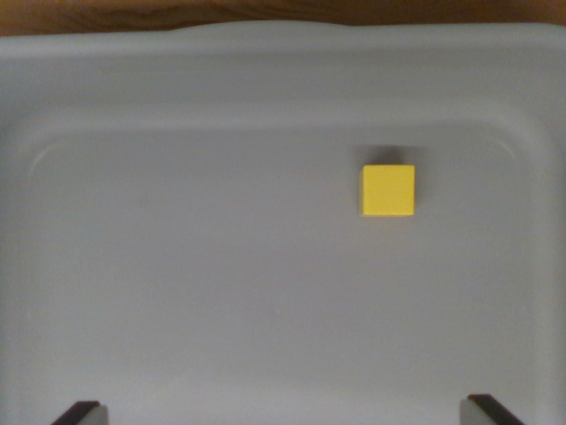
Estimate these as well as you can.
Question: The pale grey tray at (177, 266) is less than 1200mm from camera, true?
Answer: yes

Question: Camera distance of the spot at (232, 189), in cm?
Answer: 52cm, roughly.

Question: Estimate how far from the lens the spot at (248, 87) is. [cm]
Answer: The depth is 51cm.

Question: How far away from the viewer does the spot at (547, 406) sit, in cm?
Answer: I'd say 51cm.

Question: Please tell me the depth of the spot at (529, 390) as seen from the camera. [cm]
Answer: About 51cm from the camera.

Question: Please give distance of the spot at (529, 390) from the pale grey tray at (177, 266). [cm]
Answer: 35cm

